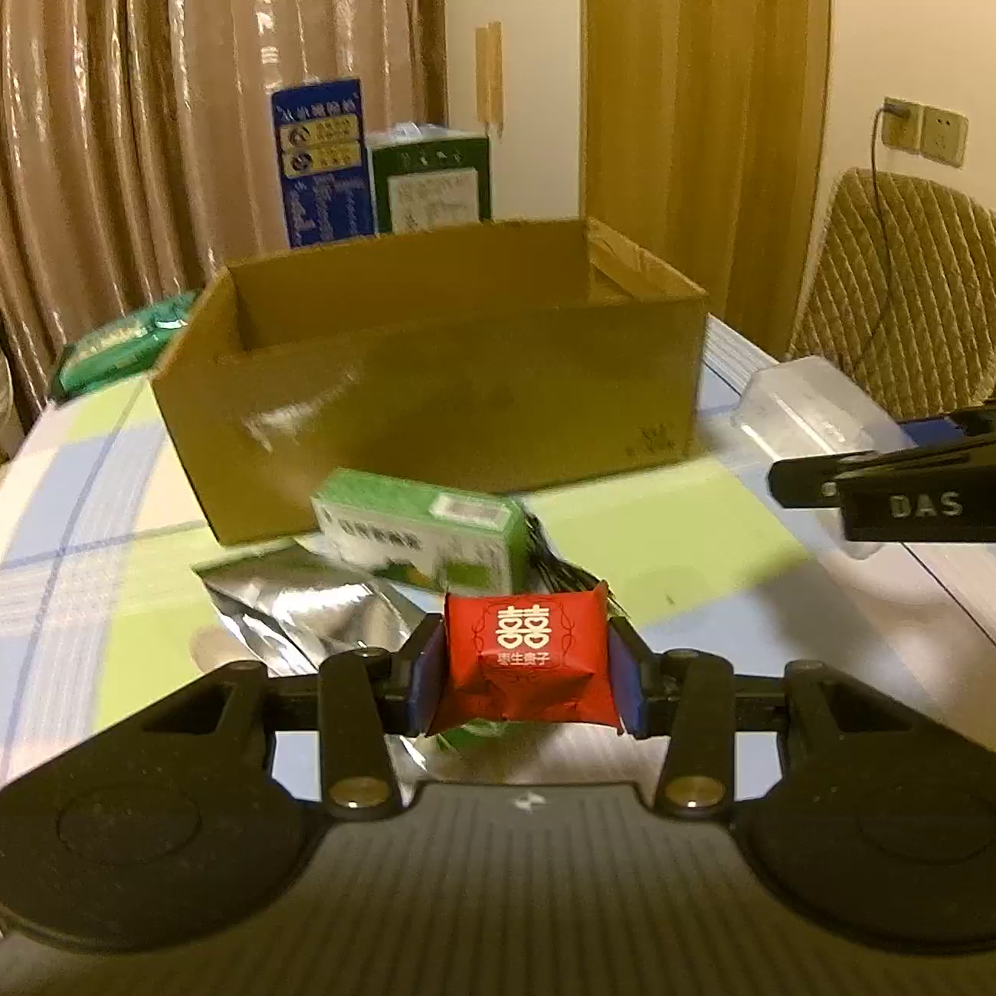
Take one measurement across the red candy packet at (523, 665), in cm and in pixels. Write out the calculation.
True size ≈ 3.2 cm
Endpoints: (522, 594), (525, 720)
Size in the image = √((525 - 522)² + (720 - 594)²) = 126 px
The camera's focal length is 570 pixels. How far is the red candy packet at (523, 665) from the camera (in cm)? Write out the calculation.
Distance = focal length × true size / size in the image = 570 × 3.2 / 126 = 14.5 cm
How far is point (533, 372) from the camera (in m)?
0.320
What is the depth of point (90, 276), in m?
1.130
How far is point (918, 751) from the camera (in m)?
0.057
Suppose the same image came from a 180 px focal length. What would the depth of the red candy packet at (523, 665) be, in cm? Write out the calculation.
Distance = focal length × true size / size in the image = 180 × 3.2 / 126 = 4.6 cm
